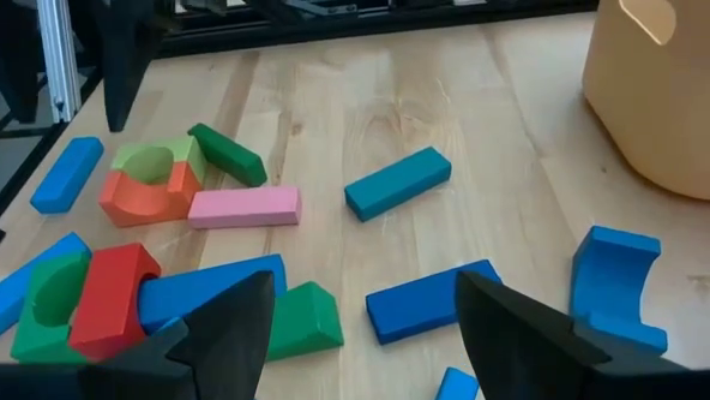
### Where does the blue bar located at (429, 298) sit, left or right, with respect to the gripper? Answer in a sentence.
To line up with the blue bar located at (429, 298), the gripper must shift right.

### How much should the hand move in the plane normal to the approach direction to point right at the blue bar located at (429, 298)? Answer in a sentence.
The alignment correction needed for the blue bar located at (429, 298) in gripper coordinates is 4.2cm right and 5.7cm down.

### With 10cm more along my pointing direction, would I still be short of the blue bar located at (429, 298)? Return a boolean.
False

